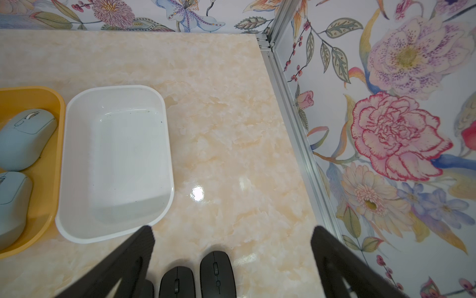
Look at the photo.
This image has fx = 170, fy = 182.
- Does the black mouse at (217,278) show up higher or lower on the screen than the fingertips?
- The black mouse at (217,278) is lower in the camera image.
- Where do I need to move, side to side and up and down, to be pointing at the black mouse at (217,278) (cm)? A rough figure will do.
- The in-plane displacement between the gripper axis and the black mouse at (217,278) amounts to 3 centimeters left and 23 centimeters down.
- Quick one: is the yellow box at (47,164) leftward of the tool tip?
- Yes.
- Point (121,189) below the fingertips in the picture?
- No.
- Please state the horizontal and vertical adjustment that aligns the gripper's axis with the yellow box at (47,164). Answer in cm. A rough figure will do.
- The in-plane displacement from the gripper axis to the yellow box at (47,164) amounts to 34 centimeters left and 8 centimeters down.
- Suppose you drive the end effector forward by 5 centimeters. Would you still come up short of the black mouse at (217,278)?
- Yes.
